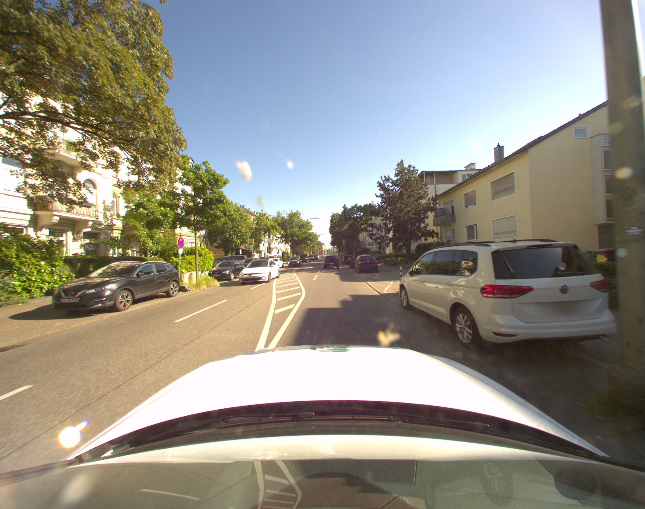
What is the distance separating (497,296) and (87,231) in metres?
25.0

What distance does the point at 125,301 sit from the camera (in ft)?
27.2

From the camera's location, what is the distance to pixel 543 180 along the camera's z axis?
15928 mm

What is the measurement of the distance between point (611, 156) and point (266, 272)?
14.2 m

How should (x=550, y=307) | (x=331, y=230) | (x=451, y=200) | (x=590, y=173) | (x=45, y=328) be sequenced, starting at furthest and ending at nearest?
(x=331, y=230)
(x=451, y=200)
(x=590, y=173)
(x=45, y=328)
(x=550, y=307)

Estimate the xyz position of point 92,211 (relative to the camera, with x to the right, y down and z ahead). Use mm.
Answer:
(-16346, -3013, 17510)

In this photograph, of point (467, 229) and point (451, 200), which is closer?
point (467, 229)

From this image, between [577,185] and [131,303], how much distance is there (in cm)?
2549

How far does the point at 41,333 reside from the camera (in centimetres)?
594

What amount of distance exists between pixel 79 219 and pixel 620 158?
952 inches

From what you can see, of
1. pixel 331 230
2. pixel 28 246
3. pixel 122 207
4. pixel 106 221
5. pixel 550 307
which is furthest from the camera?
pixel 331 230

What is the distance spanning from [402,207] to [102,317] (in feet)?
73.0

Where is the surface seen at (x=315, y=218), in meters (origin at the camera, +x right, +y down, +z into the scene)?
(-1.26, -6.36, 43.22)

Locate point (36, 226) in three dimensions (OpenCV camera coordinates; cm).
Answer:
(-1754, -168, 1521)

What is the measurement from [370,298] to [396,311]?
1793 mm

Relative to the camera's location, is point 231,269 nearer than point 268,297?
No

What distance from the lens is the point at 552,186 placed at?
15909 millimetres

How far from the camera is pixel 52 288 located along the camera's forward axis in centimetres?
1053

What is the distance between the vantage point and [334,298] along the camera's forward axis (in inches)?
334

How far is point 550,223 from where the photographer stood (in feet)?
52.3

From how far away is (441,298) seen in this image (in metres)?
4.45

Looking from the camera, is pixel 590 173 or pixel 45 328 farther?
pixel 590 173

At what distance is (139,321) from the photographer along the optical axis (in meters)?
6.48
